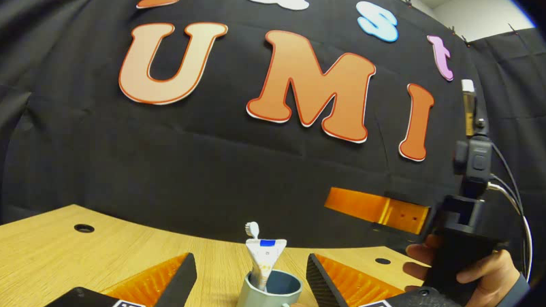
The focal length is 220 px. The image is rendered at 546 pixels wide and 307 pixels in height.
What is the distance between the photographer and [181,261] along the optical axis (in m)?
0.108

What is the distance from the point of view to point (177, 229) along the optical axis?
57.3 cm

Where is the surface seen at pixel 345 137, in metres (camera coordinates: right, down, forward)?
(0.224, -0.058, 0.644)

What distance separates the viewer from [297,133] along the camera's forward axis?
630 millimetres

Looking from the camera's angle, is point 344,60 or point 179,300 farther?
point 344,60

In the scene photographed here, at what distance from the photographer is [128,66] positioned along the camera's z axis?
1.674 feet

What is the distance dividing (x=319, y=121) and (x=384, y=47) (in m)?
0.458

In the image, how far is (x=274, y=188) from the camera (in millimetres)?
630

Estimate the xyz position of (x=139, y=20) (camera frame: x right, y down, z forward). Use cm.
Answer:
(-43.3, -53.4, 50.6)

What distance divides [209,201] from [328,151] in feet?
1.281

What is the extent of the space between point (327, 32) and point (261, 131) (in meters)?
0.472

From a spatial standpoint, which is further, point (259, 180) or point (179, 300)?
point (259, 180)

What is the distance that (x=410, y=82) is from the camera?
685 millimetres

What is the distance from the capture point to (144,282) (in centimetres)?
7.5

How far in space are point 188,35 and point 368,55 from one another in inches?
24.23

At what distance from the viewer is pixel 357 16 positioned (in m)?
0.663

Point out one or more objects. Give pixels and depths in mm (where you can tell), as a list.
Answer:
- light wooden desktop (50, 250)
- pale blue-grey cup (267, 304): 206 mm
- white toothpaste tube (267, 258): 234 mm
